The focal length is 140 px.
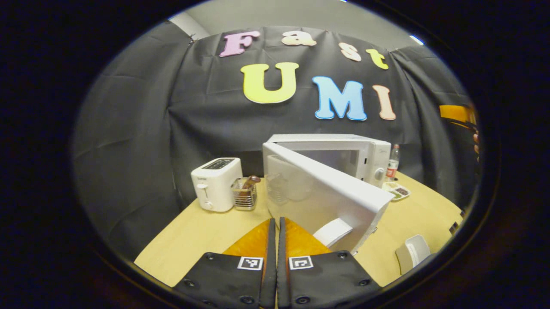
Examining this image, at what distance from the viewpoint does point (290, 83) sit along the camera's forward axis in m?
0.688

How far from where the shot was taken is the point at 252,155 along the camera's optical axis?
2.495ft

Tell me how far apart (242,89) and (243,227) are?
30.10 inches

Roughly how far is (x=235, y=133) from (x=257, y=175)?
11.72 inches

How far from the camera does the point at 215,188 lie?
16.48 inches

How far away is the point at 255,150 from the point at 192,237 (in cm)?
58.3

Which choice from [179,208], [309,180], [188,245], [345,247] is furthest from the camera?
[179,208]

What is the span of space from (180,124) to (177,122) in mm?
34

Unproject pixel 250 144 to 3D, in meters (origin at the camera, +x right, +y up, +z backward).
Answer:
(-0.141, 0.080, -0.749)

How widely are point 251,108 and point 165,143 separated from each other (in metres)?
0.587

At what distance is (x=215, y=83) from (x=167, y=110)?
0.372 m

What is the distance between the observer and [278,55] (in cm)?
65.6

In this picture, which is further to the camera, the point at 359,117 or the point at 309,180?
the point at 359,117

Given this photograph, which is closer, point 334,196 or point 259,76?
point 334,196

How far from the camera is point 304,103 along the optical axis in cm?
72.0

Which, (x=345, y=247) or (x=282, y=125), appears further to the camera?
(x=282, y=125)

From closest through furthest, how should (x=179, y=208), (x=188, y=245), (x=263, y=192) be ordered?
(x=188, y=245) → (x=263, y=192) → (x=179, y=208)

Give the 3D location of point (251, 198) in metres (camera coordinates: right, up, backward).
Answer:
(-0.088, -0.174, -0.475)

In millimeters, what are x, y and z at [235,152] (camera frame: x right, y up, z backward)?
(-227, 29, -755)

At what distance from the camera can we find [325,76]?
26.98 inches

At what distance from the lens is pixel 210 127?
716 mm

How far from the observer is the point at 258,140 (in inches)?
29.42

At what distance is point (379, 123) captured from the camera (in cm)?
72.8
